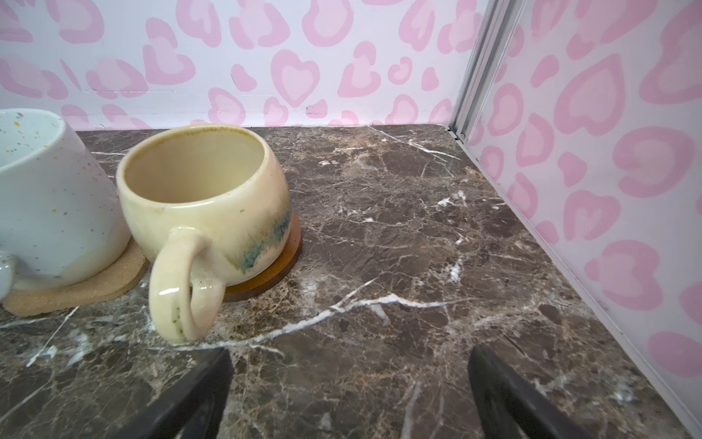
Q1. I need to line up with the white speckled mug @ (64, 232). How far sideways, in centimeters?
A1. 18.6 to the left

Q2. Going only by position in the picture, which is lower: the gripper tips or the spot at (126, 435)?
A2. The spot at (126, 435).

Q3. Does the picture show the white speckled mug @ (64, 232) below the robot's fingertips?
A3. No.

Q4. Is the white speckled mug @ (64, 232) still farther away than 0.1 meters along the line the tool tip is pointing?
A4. No.

